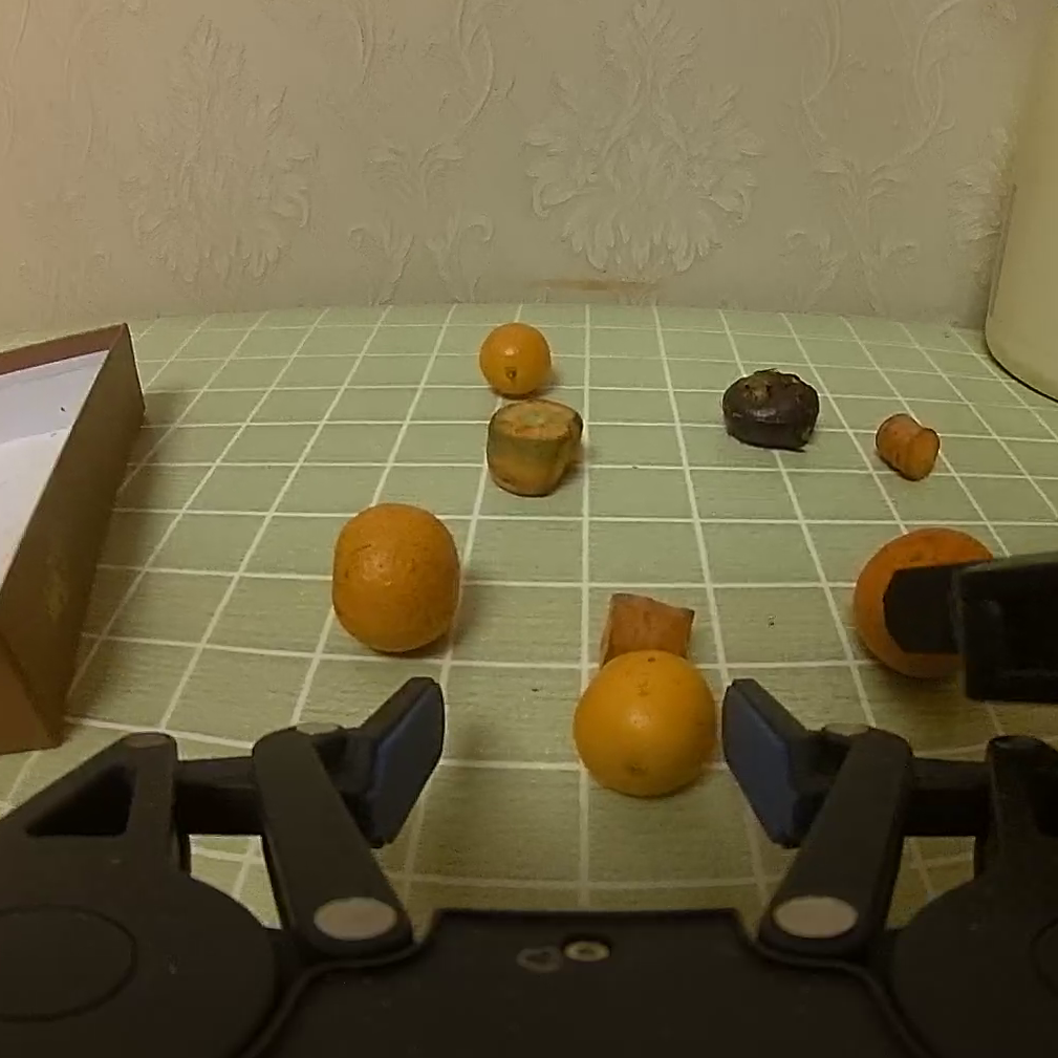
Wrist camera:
Input: in terms of distance from the camera, is the small smooth orange fruit near (394, 553) farther or closer than the small dark round fruit near (767, 407)?
Output: closer
Input: Which way across the photo must the small dark round fruit near (767, 407) be dragged so that it reaches the small smooth orange fruit near (394, 553)? Answer right or left.
Output: left
